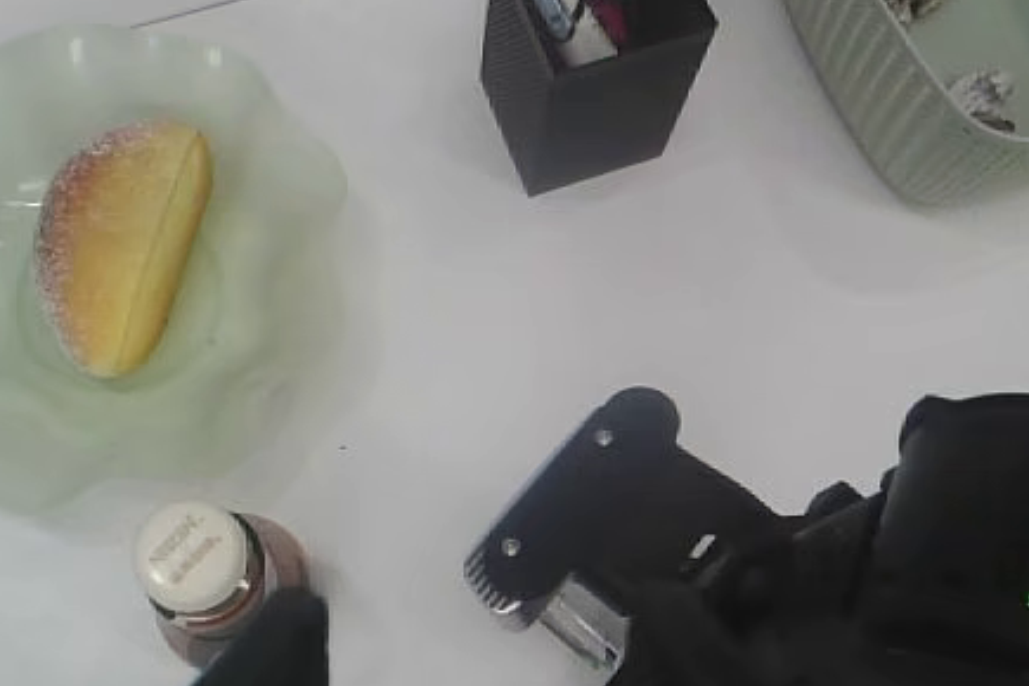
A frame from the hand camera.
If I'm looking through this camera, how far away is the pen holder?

about 0.504 m

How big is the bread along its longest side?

about 0.108 m

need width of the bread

about 0.061 m

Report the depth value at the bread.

about 0.486 m

